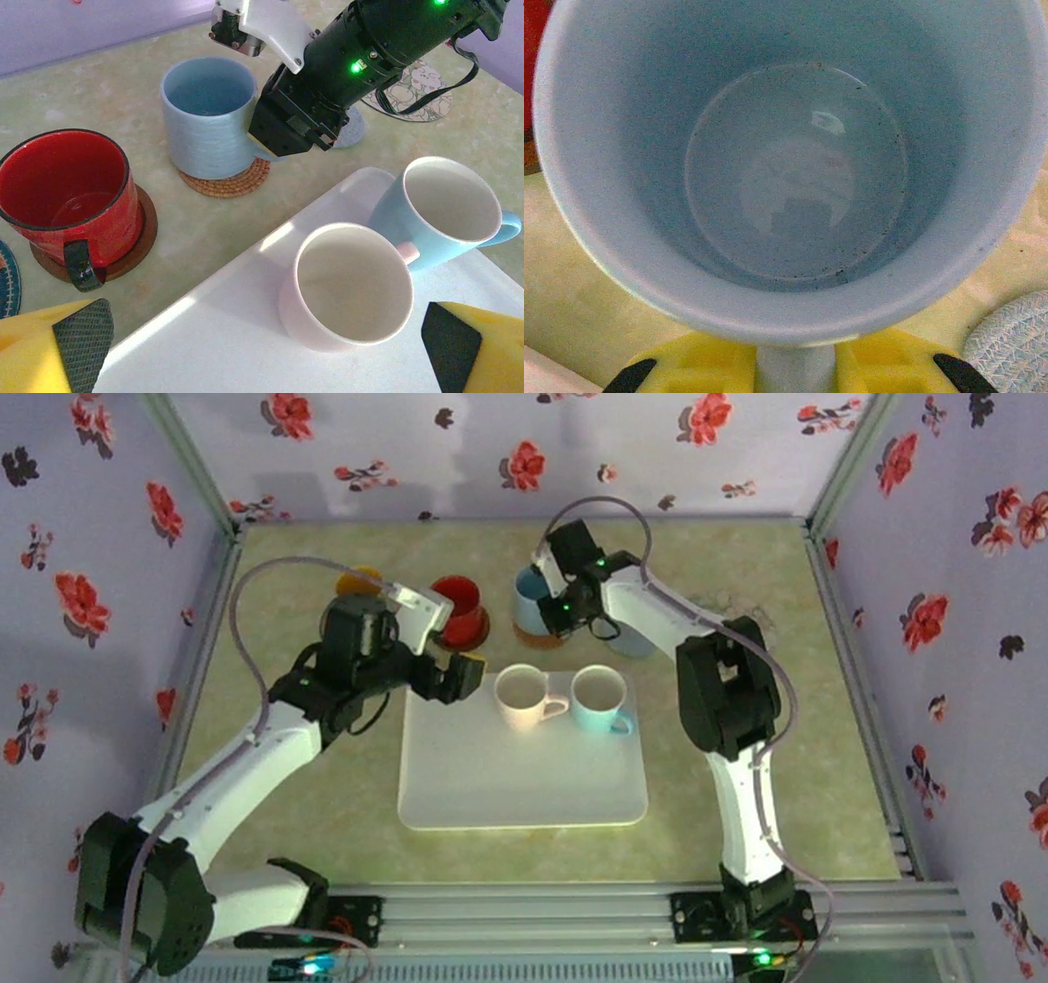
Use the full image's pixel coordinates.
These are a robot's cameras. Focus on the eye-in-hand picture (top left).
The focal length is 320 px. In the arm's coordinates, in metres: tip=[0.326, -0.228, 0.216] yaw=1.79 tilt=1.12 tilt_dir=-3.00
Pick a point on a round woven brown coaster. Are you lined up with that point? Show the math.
Round woven brown coaster: at (233, 182)
Where the gripper would land if lowered straight down: (229, 371)
Gap right in the image ≈ -0.009 m
Gap up in the image ≈ 0.182 m
Image right, in the arm's axes = (cos(yaw), sin(yaw)) = (cos(1.79), sin(1.79)) = (-0.217, 0.976)
Image up, in the arm's axes = (-sin(yaw), cos(yaw)) = (-0.976, -0.217)
Move = gap right × image right + gap up × image up = -0.009 × (-0.217, 0.976) + 0.182 × (-0.976, -0.217) = (-0.176, -0.048) m
Target = tip + move = (0.326, -0.228) + (-0.176, -0.048) = (0.150, -0.276) m
Length of the move = √((-0.176)² + (-0.048)²) = 0.182 m
Lined up (within 0.02 m)? 0.182 ≥ 0.02, so no
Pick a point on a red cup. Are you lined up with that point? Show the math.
Red cup: at (66, 192)
Where the gripper would land if lowered straight down: (229, 371)
Gap right in the image ≈ -0.159 m
Gap up in the image ≈ 0.135 m
Image right, in the arm's axes = (cos(yaw), sin(yaw)) = (cos(1.79), sin(1.79)) = (-0.217, 0.976)
Image up, in the arm's axes = (-sin(yaw), cos(yaw)) = (-0.976, -0.217)
Move = gap right × image right + gap up × image up = -0.159 × (-0.217, 0.976) + 0.135 × (-0.976, -0.217) = (-0.097, -0.184) m
Target = tip + move = (0.326, -0.228) + (-0.097, -0.184) = (0.229, -0.412) m
Length of the move = √((-0.097)² + (-0.184)²) = 0.208 m
Lined up (within 0.02 m)? 0.208 ≥ 0.02, so no
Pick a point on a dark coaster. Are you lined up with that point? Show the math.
Dark coaster: at (143, 238)
Where the gripper would land if lowered straight down: (229, 371)
Gap right in the image ≈ -0.088 m
Gap up in the image ≈ 0.106 m
Image right, in the arm's axes = (cos(yaw), sin(yaw)) = (cos(1.79), sin(1.79)) = (-0.217, 0.976)
Image up, in the arm's axes = (-sin(yaw), cos(yaw)) = (-0.976, -0.217)
Move = gap right × image right + gap up × image up = -0.088 × (-0.217, 0.976) + 0.106 × (-0.976, -0.217) = (-0.084, -0.109) m
Target = tip + move = (0.326, -0.228) + (-0.084, -0.109) = (0.242, -0.337) m
Length of the move = √((-0.084)² + (-0.109)²) = 0.138 m
Lined up (within 0.02 m)? 0.138 ≥ 0.02, so no
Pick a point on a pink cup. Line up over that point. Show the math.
Pink cup: at (352, 283)
Where the gripper would land if lowered straight down: (229, 371)
Gap right in the image ≈ 0.095 m
Gap up in the image ≈ 0.064 m
Image right, in the arm's axes = (cos(yaw), sin(yaw)) = (cos(1.79), sin(1.79)) = (-0.217, 0.976)
Image up, in the arm's axes = (-sin(yaw), cos(yaw)) = (-0.976, -0.217)
Move = gap right × image right + gap up × image up = 0.095 × (-0.217, 0.976) + 0.064 × (-0.976, -0.217) = (-0.083, 0.079) m
Target = tip + move = (0.326, -0.228) + (-0.083, 0.079) = (0.243, -0.149) m
Length of the move = √((-0.083)² + 0.079²) = 0.115 m
Lined up before moving (within 0.02 m)? 0.115 ≥ 0.02, so no
